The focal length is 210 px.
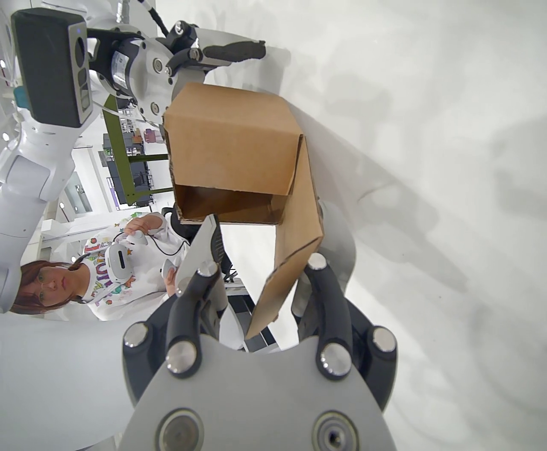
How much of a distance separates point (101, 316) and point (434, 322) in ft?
3.294

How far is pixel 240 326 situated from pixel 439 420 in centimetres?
45.2

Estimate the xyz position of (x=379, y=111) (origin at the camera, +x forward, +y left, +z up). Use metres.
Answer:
(0.113, -0.066, 0.063)

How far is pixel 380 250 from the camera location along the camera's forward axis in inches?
5.31

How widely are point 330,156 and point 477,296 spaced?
0.120 meters

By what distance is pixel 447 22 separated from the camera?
2.98 inches

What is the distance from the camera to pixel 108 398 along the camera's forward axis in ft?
0.973

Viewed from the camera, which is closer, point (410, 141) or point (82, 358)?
point (410, 141)

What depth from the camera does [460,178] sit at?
0.292 ft

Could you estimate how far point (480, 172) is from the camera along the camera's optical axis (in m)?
0.082

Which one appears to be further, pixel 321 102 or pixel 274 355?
pixel 321 102

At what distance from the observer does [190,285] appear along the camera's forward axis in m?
0.082

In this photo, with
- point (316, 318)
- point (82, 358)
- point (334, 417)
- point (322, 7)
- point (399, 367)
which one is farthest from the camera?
point (82, 358)

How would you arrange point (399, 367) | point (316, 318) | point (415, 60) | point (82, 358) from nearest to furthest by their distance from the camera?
point (316, 318), point (415, 60), point (399, 367), point (82, 358)

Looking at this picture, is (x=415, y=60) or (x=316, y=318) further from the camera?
(x=415, y=60)

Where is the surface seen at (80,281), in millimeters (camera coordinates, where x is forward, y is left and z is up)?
(725, 694, -234)

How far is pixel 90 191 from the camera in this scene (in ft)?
16.254

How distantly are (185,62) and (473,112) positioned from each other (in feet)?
0.629

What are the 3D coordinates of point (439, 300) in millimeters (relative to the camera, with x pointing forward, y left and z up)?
(109, -101, -47)

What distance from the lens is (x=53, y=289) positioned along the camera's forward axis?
64.8 centimetres

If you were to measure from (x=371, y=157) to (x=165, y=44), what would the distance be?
0.195m

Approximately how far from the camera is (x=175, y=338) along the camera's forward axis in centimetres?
6.1

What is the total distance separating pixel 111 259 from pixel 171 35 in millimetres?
864
